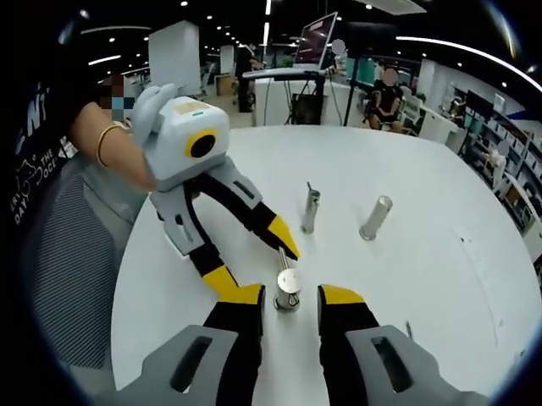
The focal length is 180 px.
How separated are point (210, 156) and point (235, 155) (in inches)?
9.54

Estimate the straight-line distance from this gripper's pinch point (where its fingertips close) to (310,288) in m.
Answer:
0.063

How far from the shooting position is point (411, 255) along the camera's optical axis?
0.200 m

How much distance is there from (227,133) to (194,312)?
7.08 inches

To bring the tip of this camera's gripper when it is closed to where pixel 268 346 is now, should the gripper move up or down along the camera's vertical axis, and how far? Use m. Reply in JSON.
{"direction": "down", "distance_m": 0.071}

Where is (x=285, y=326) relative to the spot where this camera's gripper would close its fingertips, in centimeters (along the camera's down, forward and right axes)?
(5.6, 2.1, -0.1)

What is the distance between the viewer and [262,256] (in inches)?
8.02

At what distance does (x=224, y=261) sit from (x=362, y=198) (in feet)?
0.770

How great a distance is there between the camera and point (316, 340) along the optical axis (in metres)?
0.135

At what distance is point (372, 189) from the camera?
0.299 m

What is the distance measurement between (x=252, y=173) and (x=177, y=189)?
0.192m

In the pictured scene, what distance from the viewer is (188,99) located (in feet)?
0.364

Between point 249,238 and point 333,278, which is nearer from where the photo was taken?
point 333,278

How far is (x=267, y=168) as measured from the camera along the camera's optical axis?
33.4 centimetres

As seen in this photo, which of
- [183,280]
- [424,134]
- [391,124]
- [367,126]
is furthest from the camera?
[424,134]

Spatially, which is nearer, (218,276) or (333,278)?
(218,276)

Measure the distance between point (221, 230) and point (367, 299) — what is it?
201 millimetres

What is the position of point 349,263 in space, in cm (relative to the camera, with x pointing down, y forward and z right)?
(6.9, 19.7, 8.0)

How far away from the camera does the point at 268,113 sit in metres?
1.822

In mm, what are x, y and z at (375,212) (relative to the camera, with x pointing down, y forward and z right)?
(8, 196, 112)

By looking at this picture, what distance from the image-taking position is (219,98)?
4031mm

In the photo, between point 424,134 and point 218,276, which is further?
point 424,134

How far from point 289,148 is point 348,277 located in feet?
1.002

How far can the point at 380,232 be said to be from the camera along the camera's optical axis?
0.231 metres

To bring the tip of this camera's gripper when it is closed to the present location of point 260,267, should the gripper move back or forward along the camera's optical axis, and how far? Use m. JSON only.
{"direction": "forward", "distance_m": 0.068}

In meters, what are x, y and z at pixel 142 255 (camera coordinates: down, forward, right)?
(0.069, 0.188, -0.197)

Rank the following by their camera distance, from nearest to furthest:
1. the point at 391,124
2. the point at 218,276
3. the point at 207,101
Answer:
the point at 218,276, the point at 391,124, the point at 207,101
